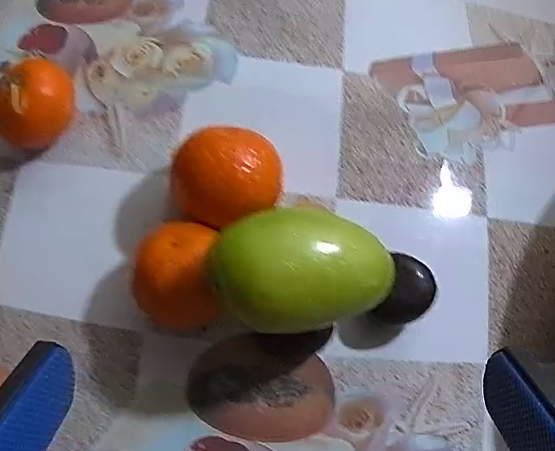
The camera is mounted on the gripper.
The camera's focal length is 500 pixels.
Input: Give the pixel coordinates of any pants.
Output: I can't find the pants in this picture.
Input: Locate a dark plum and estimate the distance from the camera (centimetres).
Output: column 408, row 288, 17 centimetres
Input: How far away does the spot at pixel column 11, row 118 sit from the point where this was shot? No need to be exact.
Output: I'd say 17 centimetres.
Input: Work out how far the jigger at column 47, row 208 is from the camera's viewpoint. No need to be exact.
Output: I don't see any jigger in this image.
